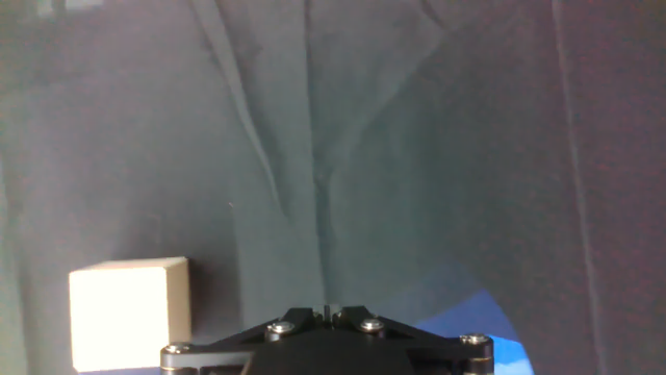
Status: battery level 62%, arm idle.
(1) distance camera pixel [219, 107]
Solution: 37.2 cm.
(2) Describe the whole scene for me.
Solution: A dark, creased cloth covers the surface, and a pale block sits on it at the lower left. The black gripper reaches in from the bottom edge, with something bright blue partly visible behind it.
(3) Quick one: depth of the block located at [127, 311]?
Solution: 30.5 cm.
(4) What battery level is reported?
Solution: 62%
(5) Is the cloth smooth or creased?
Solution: Creased
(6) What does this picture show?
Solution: It shows a robot's black gripper above a dark cloth with a light-coloured block resting on it.
